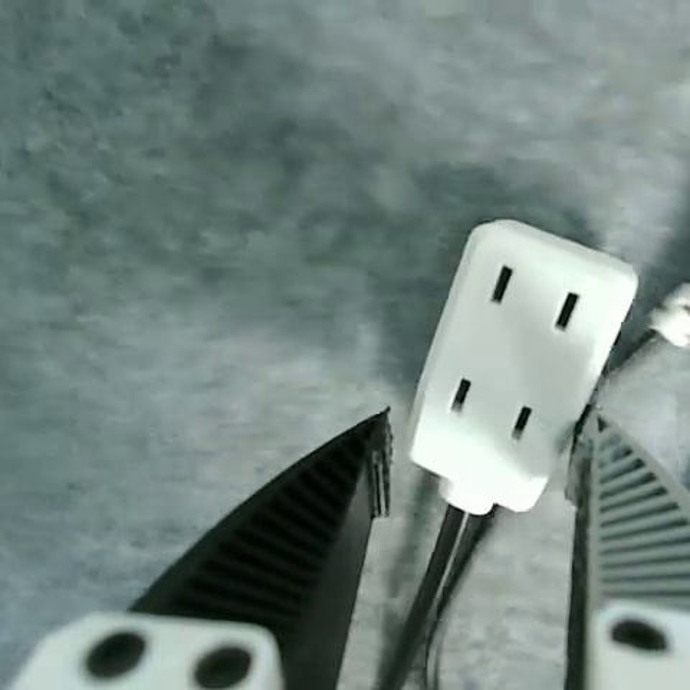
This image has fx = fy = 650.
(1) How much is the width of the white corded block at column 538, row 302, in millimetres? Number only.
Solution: 32
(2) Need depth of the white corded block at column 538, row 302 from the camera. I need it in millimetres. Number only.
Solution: 121
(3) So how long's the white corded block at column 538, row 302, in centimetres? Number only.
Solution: 5.8
